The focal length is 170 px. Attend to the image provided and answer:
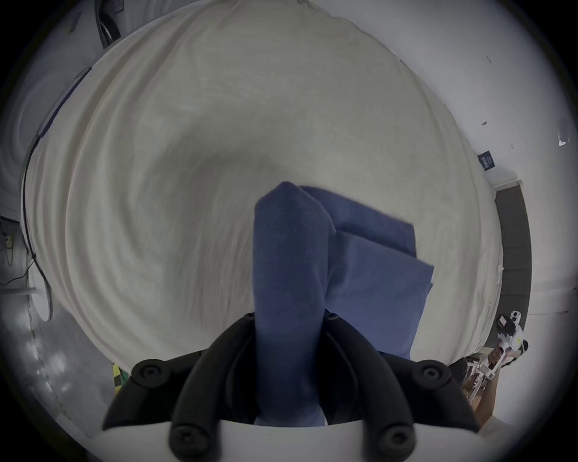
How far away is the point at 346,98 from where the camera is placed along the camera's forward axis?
6.69 inches

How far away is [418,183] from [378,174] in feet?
0.318

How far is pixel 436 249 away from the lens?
207 millimetres

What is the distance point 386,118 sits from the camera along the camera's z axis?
0.637 ft

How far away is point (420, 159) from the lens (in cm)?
21.5

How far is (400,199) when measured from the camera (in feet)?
0.598

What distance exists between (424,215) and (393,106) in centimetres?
19.9

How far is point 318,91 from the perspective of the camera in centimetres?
15.7

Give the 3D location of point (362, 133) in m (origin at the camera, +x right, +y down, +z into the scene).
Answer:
(0.085, -0.115, 0.169)

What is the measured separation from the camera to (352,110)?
0.557 ft

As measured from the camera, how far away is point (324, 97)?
158 millimetres

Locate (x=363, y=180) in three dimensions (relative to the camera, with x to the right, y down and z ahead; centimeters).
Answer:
(8.0, -5.6, 16.8)

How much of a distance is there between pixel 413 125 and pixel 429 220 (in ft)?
0.620

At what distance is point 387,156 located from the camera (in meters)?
0.181

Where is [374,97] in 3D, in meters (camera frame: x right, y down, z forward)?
(0.137, -0.215, 0.195)
